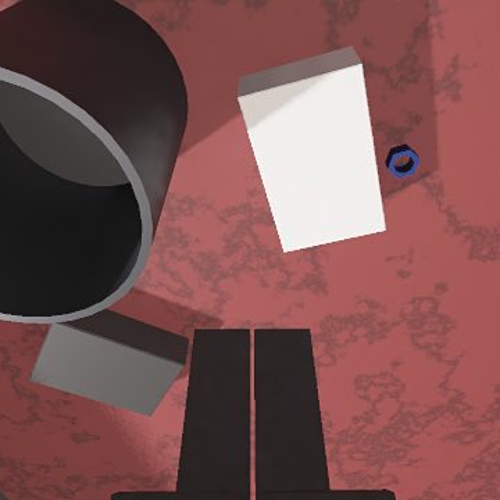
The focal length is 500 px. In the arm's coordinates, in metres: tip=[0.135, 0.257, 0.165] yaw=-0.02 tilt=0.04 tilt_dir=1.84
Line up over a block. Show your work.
Block: pixel (314, 147)
Going straight down, the gripper lands at: (254, 142)
Offset right in the picture ≈ 0.025 m
Offset up in the picture ≈ 0.009 m
Picture right, in the arm's axes = (cos(yaw), sin(yaw)) = (cos(-0.02), sin(-0.02)) = (1.000, -0.020)
Picture up, in the arm's axes = (-sin(yaw), cos(yaw)) = (0.020, 1.000)
Move = offset right × picture right + offset up × picture up = 0.025 × (1.000, -0.020) + 0.009 × (0.020, 1.000) = (0.025, 0.008) m
Goal = tip + move = (0.135, 0.257) + (0.025, 0.008) = (0.160, 0.265) m
Distance to move = √(0.025² + 0.008²) = 0.026 m
Lined up before moving (within 0.02 m)? 0.026 ≥ 0.02, so no
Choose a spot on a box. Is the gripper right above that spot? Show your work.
Box: pixel (111, 360)
Going straight down, the gripper lands at: (254, 142)
Offset right in the picture ≈ -0.083 m
Offset up in the picture ≈ -0.123 m
Picture right, in the arm's axes = (cos(yaw), sin(yaw)) = (cos(-0.02), sin(-0.02)) = (1.000, -0.020)
Picture up, in the arm's axes = (-sin(yaw), cos(yaw)) = (0.020, 1.000)
Move = offset right × picture right + offset up × picture up = -0.083 × (1.000, -0.020) + (-0.123) × (0.020, 1.000) = (-0.085, -0.121) m
Goal = tip + move = (0.135, 0.257) + (-0.085, -0.121) = (0.050, 0.136) m
Distance to move = √((-0.085)² + (-0.121)²) = 0.148 m
Lined up (within 0.02 m)? 0.148 ≥ 0.02, so no
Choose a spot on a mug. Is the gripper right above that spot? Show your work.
Mug: pixel (14, 159)
Going straight down, the gripper lands at: (254, 142)
Offset right in the picture ≈ -0.106 m
Offset up in the picture ≈ -0.001 m
Picture right, in the arm's axes = (cos(yaw), sin(yaw)) = (cos(-0.02), sin(-0.02)) = (1.000, -0.020)
Picture up, in the arm's axes = (-sin(yaw), cos(yaw)) = (0.020, 1.000)
Move = offset right × picture right + offset up × picture up = -0.106 × (1.000, -0.020) + (-0.001) × (0.020, 1.000) = (-0.106, 0.001) m
Goal = tip + move = (0.135, 0.257) + (-0.106, 0.001) = (0.029, 0.258) m
Distance to move = √((-0.106)² + 0.001²) = 0.106 m
Lined up (within 0.02 m)? 0.106 ≥ 0.02, so no
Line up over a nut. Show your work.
Nut: pixel (404, 168)
Going straight down, the gripper lands at: (254, 142)
Offset right in the picture ≈ 0.070 m
Offset up in the picture ≈ -0.012 m
Picture right, in the arm's axes = (cos(yaw), sin(yaw)) = (cos(-0.02), sin(-0.02)) = (1.000, -0.020)
Picture up, in the arm's axes = (-sin(yaw), cos(yaw)) = (0.020, 1.000)
Move = offset right × picture right + offset up × picture up = 0.070 × (1.000, -0.020) + (-0.012) × (0.020, 1.000) = (0.070, -0.013) m
Goal = tip + move = (0.135, 0.257) + (0.070, -0.013) = (0.205, 0.244) m
Distance to move = √(0.070² + (-0.013)²) = 0.071 m
Lined up before moving (within 0.02 m)? 0.071 ≥ 0.02, so no
